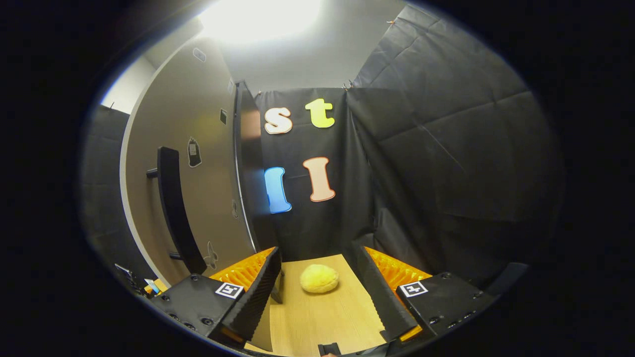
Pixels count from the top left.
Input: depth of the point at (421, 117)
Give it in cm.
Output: Approximately 46 cm
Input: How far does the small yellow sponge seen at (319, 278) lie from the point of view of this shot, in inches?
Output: Approximately 19 in
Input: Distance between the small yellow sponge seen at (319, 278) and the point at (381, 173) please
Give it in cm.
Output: Approximately 67 cm
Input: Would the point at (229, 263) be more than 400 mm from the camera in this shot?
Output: Nope
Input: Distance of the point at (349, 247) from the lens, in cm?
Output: Approximately 96 cm
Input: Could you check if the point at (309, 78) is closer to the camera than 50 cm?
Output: Nope
